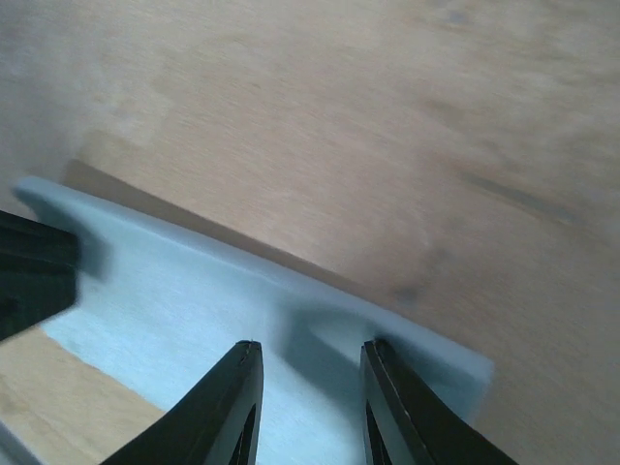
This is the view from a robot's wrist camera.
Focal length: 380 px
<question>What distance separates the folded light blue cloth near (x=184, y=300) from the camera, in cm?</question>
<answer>Looks like 12 centimeters.</answer>
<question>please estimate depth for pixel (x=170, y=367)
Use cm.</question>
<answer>Pixel (x=170, y=367) sits about 12 centimeters away.</answer>
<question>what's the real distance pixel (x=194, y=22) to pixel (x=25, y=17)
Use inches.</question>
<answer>Estimated: 3 inches.</answer>
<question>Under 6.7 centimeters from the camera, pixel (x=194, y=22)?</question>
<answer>no</answer>
